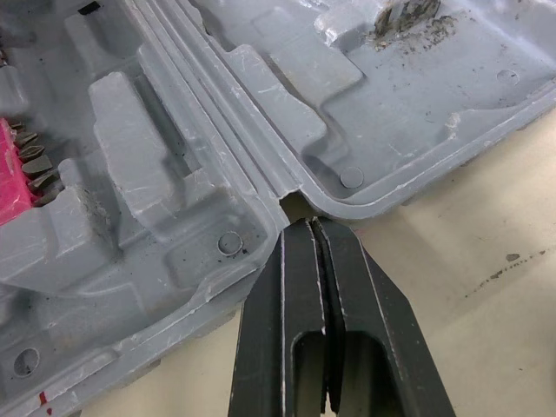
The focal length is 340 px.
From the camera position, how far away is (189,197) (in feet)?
0.378

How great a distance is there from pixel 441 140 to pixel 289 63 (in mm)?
65

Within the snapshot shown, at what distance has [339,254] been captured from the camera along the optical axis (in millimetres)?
76

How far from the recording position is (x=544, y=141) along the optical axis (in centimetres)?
11.7

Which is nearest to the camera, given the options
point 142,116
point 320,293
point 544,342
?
point 320,293

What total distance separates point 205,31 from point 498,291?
0.144 m

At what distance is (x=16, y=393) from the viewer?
0.100 m

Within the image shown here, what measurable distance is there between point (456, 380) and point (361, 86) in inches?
4.04

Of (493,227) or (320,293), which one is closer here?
(320,293)

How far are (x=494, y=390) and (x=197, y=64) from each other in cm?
14.2

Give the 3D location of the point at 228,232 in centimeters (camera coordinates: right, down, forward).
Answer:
(-1.6, 0.8, 11.0)

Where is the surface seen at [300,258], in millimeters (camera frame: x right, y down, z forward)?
(5, 11, 76)

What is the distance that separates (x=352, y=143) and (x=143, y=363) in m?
0.093

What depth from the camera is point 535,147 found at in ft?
0.383

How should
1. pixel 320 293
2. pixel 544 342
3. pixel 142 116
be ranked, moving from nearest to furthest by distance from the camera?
pixel 320 293 → pixel 544 342 → pixel 142 116

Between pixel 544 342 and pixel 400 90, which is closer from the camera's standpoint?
pixel 544 342

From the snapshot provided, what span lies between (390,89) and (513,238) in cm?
6.7

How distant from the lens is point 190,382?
10.0cm

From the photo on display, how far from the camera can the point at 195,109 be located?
0.384 ft

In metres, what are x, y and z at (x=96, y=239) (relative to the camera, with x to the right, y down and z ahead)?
(-0.059, 0.010, 0.110)

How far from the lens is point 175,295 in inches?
4.25

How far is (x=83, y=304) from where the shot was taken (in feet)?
0.366

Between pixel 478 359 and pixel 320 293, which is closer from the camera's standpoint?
pixel 320 293
